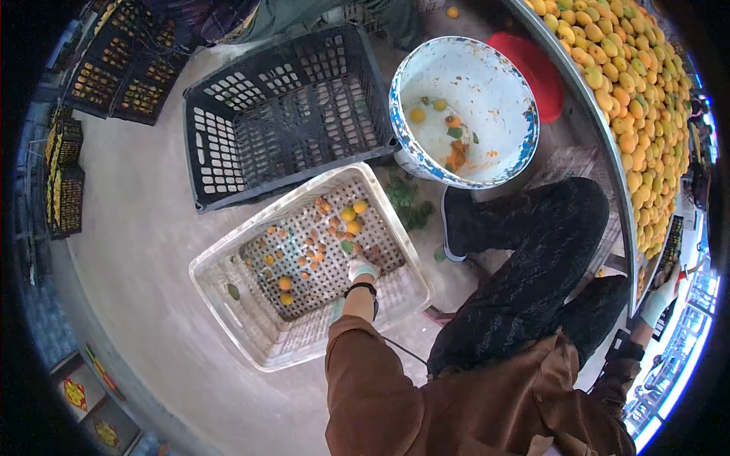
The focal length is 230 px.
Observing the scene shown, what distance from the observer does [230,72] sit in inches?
16.32

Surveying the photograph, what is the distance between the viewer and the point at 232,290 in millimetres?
565

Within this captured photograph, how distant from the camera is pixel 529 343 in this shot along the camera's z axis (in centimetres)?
29.2

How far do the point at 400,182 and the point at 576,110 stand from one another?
0.91 m

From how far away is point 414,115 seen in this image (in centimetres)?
66.5

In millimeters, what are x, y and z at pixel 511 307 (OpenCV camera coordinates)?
(236, 151, 317)

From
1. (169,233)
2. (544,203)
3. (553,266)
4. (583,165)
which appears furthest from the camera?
(169,233)

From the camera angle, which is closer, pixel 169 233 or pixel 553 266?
pixel 553 266

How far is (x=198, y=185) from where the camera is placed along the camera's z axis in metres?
0.45

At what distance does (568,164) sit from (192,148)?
112.1cm

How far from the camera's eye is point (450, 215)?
66.5 cm

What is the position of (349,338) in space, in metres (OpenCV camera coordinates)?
(-0.032, 0.185, 0.319)

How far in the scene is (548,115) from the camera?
26.37 inches

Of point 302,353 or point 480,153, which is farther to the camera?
point 480,153

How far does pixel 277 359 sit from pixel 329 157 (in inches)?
23.93

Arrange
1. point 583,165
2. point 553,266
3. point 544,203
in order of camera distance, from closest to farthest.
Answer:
point 553,266 < point 544,203 < point 583,165

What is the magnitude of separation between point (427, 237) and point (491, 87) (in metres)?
0.49

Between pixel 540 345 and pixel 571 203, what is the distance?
0.25 meters

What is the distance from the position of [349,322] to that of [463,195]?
49.1 cm

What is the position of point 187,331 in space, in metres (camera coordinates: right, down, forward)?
(-0.850, 0.534, 0.741)

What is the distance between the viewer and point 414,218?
2.363ft

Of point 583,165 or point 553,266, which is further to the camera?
point 583,165

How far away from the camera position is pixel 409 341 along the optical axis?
2.577 ft
